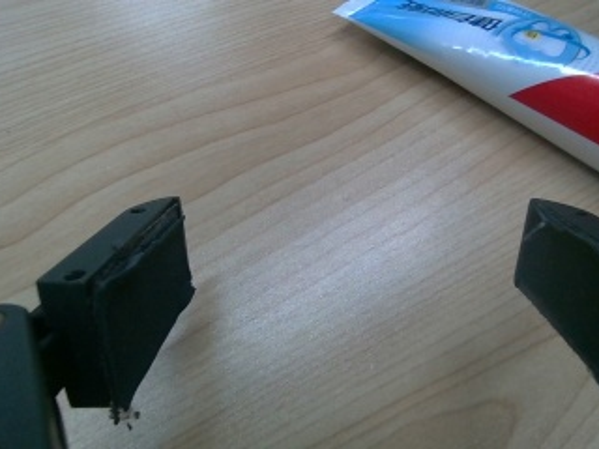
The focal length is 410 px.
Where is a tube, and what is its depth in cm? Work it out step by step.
Location: (586, 85)
Opposite edges: (528, 127), (583, 32)
Apparent size = √((583 − 528)² + (127 − 32)²) = 110 px
Actual size ≈ 3.7 cm
Distance = focal length × actual size ÷ apparent size = 410 × 3.7 ÷ 110 = 13.8 cm
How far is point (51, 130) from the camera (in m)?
0.139
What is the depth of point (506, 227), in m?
0.136
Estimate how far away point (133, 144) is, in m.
0.139
